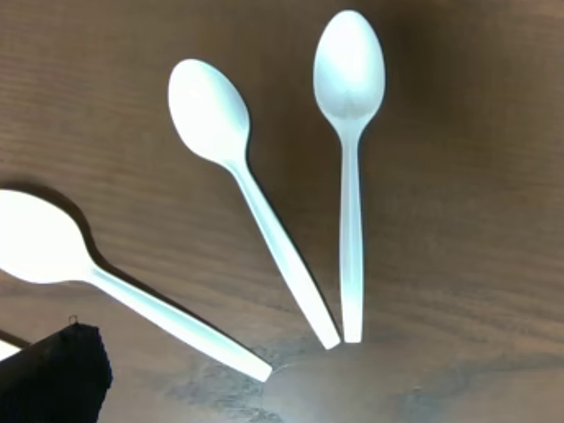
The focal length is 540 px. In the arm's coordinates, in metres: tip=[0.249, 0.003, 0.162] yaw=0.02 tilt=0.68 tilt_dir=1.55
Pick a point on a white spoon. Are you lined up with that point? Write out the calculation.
White spoon: at (350, 61)
Going straight down, the gripper lands at: (334, 311)
Gap right in the image ≈ 0.007 m
Gap up in the image ≈ 0.128 m
Image right, in the arm's axes = (cos(yaw), sin(yaw)) = (cos(0.02), sin(0.02)) = (1.000, 0.020)
Image up, in the arm's axes = (-sin(yaw), cos(yaw)) = (-0.020, 1.000)
Move = gap right × image right + gap up × image up = 0.007 × (1.000, 0.020) + 0.128 × (-0.020, 1.000) = (0.004, 0.128) m
Target = tip + move = (0.249, 0.003) + (0.004, 0.128) = (0.253, 0.131) m
Distance to move = √(0.004² + 0.128²) = 0.128 m
Lined up (within 0.02 m)? 0.128 ≥ 0.02, so no
